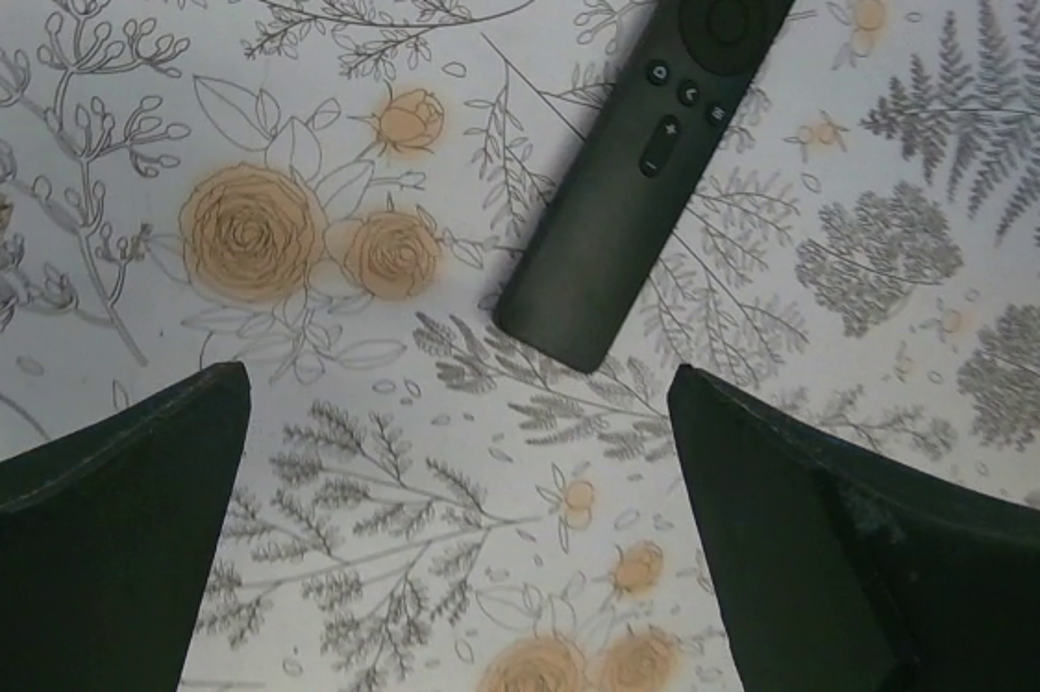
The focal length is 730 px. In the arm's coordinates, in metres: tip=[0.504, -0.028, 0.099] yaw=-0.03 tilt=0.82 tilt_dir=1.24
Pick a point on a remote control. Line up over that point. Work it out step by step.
Remote control: at (585, 265)
Where the gripper would land: (389, 330)
Offset right in the image ≈ 0.057 m
Offset up in the image ≈ 0.020 m
Image right, in the arm's axes = (cos(yaw), sin(yaw)) = (cos(-0.03), sin(-0.03)) = (1.000, -0.030)
Image up, in the arm's axes = (-sin(yaw), cos(yaw)) = (0.030, 1.000)
Move = offset right × image right + offset up × image up = 0.057 × (1.000, -0.030) + 0.020 × (0.030, 1.000) = (0.058, 0.018) m
Goal = tip + move = (0.504, -0.028) + (0.058, 0.018) = (0.562, -0.010) m
Length of the move = √(0.058² + 0.018²) = 0.061 m
Lined up already (within 0.02 m)? 0.061 ≥ 0.02, so no
